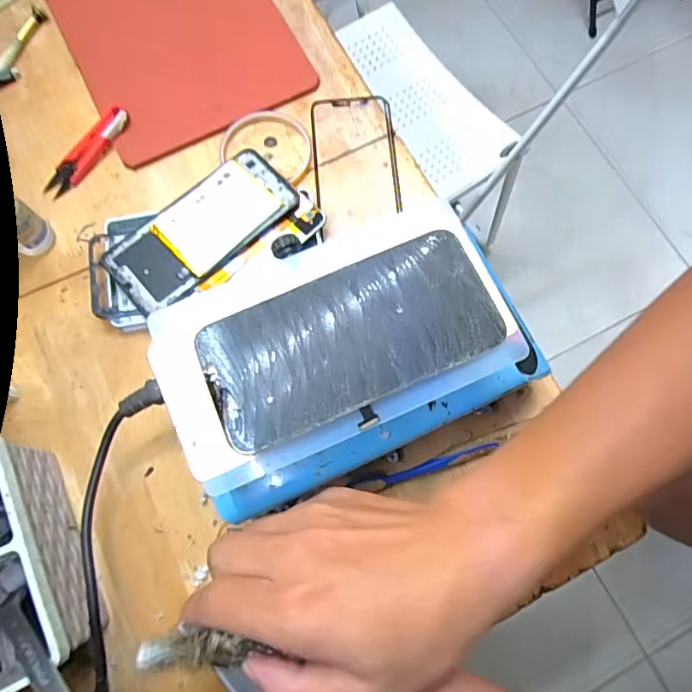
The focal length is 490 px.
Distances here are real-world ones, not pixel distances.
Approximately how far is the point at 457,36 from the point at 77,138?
1.187 metres

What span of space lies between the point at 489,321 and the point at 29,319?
1.210 ft

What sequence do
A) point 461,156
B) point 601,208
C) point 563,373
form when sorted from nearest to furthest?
1. point 461,156
2. point 563,373
3. point 601,208

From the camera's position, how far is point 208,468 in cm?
24.9

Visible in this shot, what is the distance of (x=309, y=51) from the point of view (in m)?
0.477

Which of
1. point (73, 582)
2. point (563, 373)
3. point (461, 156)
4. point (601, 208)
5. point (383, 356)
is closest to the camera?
point (383, 356)

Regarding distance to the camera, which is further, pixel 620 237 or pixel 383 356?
pixel 620 237

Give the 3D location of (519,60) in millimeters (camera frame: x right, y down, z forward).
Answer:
(455, -751, 1283)

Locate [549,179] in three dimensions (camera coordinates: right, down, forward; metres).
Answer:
(0.511, -0.417, 1.224)

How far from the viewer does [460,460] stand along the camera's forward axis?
1.239 ft

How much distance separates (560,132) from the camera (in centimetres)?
122.8

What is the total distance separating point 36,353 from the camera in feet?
1.303

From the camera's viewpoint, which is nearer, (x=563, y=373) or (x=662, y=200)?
(x=563, y=373)

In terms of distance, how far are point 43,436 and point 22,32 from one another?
0.381 meters

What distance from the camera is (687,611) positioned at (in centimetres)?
100.1

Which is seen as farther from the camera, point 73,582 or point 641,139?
point 641,139

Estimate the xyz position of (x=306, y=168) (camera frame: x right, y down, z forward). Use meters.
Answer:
(-0.036, -0.162, 0.447)

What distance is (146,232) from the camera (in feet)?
1.323

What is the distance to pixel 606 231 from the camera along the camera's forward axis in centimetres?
121.4

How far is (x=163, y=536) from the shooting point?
1.200ft

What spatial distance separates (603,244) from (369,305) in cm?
115.6

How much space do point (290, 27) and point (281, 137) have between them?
12.7 centimetres

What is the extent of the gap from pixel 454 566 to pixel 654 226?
1292 mm
